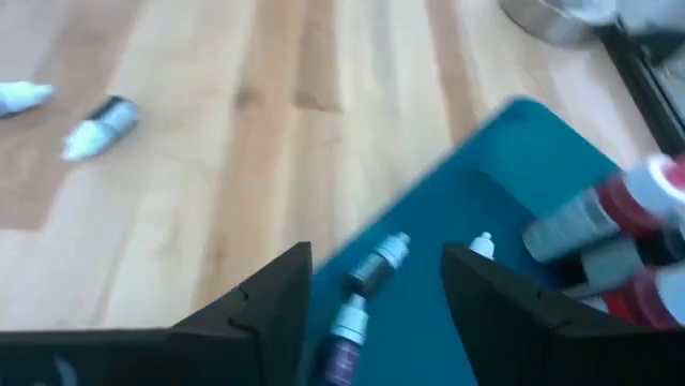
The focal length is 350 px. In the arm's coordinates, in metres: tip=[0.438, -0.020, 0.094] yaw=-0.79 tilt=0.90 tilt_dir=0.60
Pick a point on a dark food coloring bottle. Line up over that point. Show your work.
Dark food coloring bottle: pixel (348, 330)
Spot straight below the gripper: (321, 314)
Offset right in the picture ≈ 0.013 m
Offset up in the picture ≈ -0.010 m
Picture right, in the arm's axes = (cos(yaw), sin(yaw)) = (cos(-0.79), sin(-0.79)) = (0.704, -0.710)
Picture up, in the arm's axes = (-sin(yaw), cos(yaw)) = (0.710, 0.704)
Move = offset right × picture right + offset up × picture up = 0.013 × (0.704, -0.710) + (-0.010) × (0.710, 0.704) = (0.002, -0.016) m
Target = tip + move = (0.438, -0.020) + (0.002, -0.016) = (0.440, -0.036) m
Length of the move = √(0.002² + (-0.016)²) = 0.016 m
Lined up already (within 0.02 m)? 0.016 < 0.02, so yes
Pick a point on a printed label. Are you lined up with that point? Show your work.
Printed label: pixel (581, 224)
Spot straight below the gripper: (321, 314)
Offset right in the picture ≈ 0.144 m
Offset up in the picture ≈ 0.047 m
Picture right, in the arm's axes = (cos(yaw), sin(yaw)) = (cos(-0.79), sin(-0.79)) = (0.704, -0.710)
Picture up, in the arm's axes = (-sin(yaw), cos(yaw)) = (0.710, 0.704)
Move = offset right × picture right + offset up × picture up = 0.144 × (0.704, -0.710) + 0.047 × (0.710, 0.704) = (0.135, -0.069) m
Target = tip + move = (0.438, -0.020) + (0.135, -0.069) = (0.573, -0.089) m
Length of the move = √(0.135² + (-0.069)²) = 0.152 m
Lined up (within 0.02 m)? 0.152 ≥ 0.02, so no
